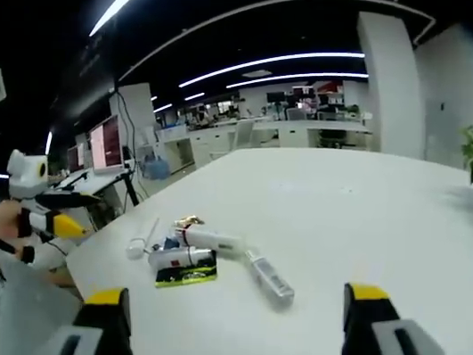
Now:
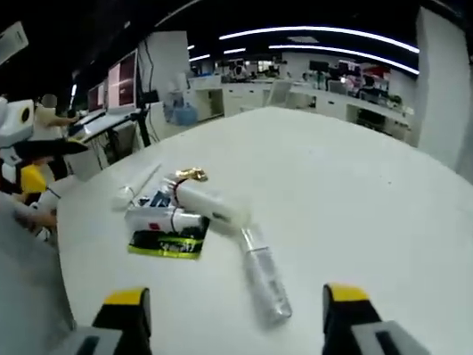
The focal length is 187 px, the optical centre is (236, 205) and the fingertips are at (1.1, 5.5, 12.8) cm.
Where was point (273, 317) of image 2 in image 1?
[280, 298]
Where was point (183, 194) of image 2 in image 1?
[192, 236]
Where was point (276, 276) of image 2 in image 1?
[276, 273]
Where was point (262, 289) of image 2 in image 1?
[267, 285]
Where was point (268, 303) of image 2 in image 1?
[273, 292]
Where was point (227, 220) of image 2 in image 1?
[231, 248]
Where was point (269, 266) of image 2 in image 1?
[269, 268]
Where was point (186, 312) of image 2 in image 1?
[217, 316]
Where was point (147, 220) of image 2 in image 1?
[168, 259]
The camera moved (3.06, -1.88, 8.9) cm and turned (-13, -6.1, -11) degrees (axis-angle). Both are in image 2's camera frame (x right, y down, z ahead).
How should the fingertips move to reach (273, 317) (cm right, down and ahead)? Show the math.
Match in image 1: (280, 298)
Lens distortion: large, but it has little effect on this depth
Corrected for the turn = (280, 298) rotated by (13, 6.1, 11) degrees = (283, 259)
Parallax in y = 259 - 317 = -58 px
Pixels from centre = 259 - 205 = 54 px
Depth = (focal length · move down - pixels from centre · move ahead) / parallax = (187 · (-1.88) - 54 · 8.9) / (-58) = (-351.56 - 480.6) / (-58) = -832.16 / (-58) = 14.3 cm
Right of the camera ≈ 3.4 cm
Down from the camera ≈ 9.9 cm
From the fingertips = (right, down, depth) - fingertips = (3.4, 9.9, 14.3) - (1.1, 5.5, 12.8) = (2.3, 4.4, 1.5) cm
Is that point where the fingertips would close? no
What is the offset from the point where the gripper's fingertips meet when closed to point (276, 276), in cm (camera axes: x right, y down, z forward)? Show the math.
Match in image 1: (276, 273)
Lens distortion: small
Corrected for the turn = (276, 273) rotated by (13, 6.1, 11) degrees = (285, 237)
Parallax in y = 237 - 276 = -39 px
Pixels from centre = 237 - 205 = 32 px
Depth = (focal length · move down - pixels from centre · move ahead) / parallax = (187 · (-1.88) - 32 · 8.9) / (-39) = (-351.56 - 284.8) / (-39) = -636.36 / (-39) = 16.3 cm
Right of the camera ≈ 3.8 cm
Down from the camera ≈ 6.7 cm
From the fingertips = (right, down, depth) - fingertips = (3.8, 6.7, 16.3) - (1.1, 5.5, 12.8) = (2.7, 1.2, 3.5) cm
Is that point where the fingertips would close? no
